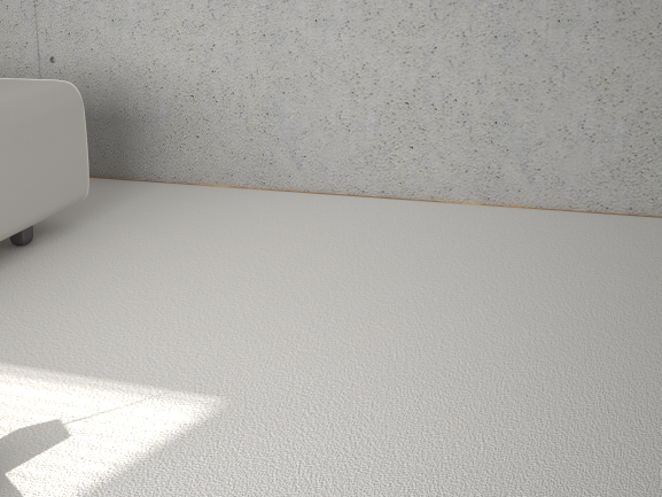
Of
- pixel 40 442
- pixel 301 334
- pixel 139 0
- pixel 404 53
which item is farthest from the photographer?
pixel 139 0

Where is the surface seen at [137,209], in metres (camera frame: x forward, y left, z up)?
(3.77, 0.72, 0.14)

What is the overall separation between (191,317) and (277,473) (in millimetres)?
827

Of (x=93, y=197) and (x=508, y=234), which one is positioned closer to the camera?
(x=508, y=234)

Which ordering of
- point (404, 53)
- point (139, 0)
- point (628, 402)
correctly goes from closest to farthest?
1. point (628, 402)
2. point (404, 53)
3. point (139, 0)

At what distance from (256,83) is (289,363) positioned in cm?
170

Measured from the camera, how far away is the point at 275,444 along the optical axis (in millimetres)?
2117

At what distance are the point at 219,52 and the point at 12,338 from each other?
1.67 meters

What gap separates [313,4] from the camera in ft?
12.3

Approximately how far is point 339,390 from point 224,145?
1882 mm

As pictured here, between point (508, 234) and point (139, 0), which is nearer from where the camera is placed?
point (508, 234)

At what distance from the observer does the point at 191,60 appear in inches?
156

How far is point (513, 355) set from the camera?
253cm

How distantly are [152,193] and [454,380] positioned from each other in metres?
1.93

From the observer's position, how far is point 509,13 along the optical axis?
11.6 ft

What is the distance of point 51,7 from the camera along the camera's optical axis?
4.07 meters

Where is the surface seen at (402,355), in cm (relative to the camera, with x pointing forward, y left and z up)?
(253, -17, -25)

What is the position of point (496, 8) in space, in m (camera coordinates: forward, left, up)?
(3.55, -0.58, 0.84)

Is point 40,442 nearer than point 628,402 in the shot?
Yes

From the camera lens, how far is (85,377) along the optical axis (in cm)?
241

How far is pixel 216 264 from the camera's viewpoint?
317cm

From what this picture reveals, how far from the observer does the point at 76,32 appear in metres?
4.07

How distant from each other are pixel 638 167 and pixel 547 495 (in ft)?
6.23
